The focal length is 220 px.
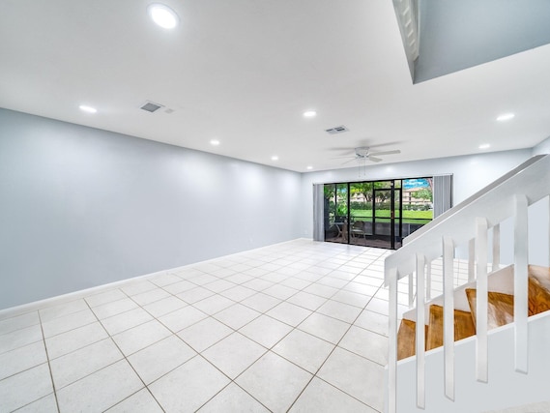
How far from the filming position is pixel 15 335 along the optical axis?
216cm

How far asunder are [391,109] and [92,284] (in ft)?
16.6

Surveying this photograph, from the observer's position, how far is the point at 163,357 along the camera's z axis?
1939 mm

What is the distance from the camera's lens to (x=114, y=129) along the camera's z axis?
133 inches

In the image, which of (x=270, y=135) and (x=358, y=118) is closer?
(x=358, y=118)

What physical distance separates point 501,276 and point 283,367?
1.85m

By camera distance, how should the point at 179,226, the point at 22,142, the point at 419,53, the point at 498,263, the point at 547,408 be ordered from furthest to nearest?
the point at 179,226 → the point at 22,142 → the point at 419,53 → the point at 498,263 → the point at 547,408

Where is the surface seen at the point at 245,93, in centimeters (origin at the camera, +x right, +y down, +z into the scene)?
(-35, -126, 239)

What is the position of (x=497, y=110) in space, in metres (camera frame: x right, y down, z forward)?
(2.85, -1.24, 2.99)

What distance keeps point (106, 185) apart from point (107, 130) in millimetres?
914

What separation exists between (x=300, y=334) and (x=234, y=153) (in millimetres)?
4037

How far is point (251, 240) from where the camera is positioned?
6.22 meters

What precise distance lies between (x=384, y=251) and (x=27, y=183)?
738 centimetres

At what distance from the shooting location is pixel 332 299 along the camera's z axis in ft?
10.5

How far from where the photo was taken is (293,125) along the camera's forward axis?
11.1ft

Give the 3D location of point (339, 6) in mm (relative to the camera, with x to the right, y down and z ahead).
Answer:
(401, -1266, 1400)

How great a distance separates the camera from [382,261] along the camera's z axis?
17.4ft

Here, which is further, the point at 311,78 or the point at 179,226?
the point at 179,226

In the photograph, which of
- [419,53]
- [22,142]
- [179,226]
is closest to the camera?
[419,53]

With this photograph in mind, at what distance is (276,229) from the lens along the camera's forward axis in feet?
23.6

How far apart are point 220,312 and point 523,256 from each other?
9.00 feet

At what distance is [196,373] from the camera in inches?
69.6

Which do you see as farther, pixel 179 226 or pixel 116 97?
pixel 179 226
